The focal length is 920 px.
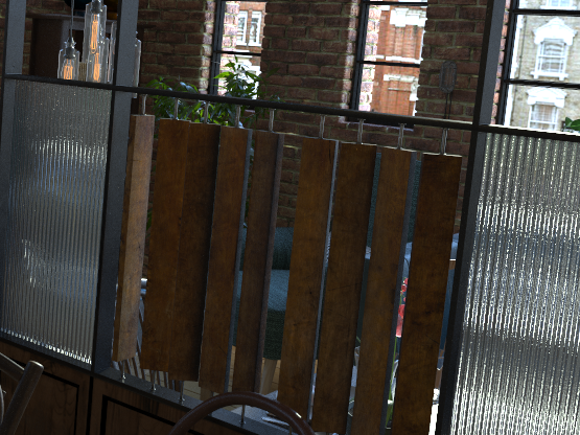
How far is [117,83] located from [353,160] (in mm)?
532

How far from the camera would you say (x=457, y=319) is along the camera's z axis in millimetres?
1498

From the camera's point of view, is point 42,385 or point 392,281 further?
point 42,385

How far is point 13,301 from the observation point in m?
2.05

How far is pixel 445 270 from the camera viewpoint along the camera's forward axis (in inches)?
59.9

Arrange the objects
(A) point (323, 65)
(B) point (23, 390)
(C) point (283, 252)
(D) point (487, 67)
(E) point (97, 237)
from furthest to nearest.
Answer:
(A) point (323, 65), (C) point (283, 252), (E) point (97, 237), (B) point (23, 390), (D) point (487, 67)

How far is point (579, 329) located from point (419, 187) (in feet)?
1.00

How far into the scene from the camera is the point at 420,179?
59.0 inches

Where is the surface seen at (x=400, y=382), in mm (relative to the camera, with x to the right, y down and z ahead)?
(174, 263, 1547)

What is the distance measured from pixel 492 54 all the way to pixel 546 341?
0.43 meters

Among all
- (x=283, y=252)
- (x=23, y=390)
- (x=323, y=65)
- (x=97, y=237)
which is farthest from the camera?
(x=323, y=65)

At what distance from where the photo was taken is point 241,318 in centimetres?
172

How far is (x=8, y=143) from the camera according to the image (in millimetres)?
2004

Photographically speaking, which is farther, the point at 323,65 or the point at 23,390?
the point at 323,65

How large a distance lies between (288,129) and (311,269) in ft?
11.5

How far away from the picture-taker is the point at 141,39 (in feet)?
17.6

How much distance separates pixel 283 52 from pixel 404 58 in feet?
2.13

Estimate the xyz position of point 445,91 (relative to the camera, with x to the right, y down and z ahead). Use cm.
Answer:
(74, -61, 460)

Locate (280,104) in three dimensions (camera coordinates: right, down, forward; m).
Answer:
(-0.02, -0.20, 1.61)

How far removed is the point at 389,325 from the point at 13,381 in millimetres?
937

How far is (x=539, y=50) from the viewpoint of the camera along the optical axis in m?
4.68

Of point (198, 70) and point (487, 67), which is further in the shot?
point (198, 70)

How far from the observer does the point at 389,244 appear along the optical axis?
1.55 metres
